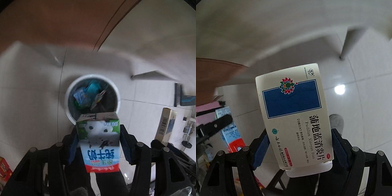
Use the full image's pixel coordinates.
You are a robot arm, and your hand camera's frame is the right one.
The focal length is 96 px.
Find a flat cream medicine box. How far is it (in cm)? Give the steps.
Location: (293, 110)
Edges: (265, 128), (328, 115)
Size in pixels = √((328 - 265)² + (128 - 115)²) = 64 px
Real size ≈ 7.0 cm
Distance from the camera = focal length × real size / size in pixels = 96 × 7.0 / 64 = 10.5 cm
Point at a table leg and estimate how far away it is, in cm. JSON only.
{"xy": [346, 43], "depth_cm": 33.1}
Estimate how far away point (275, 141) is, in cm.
10.0
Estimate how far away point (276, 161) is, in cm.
82.2
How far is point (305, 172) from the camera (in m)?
0.11
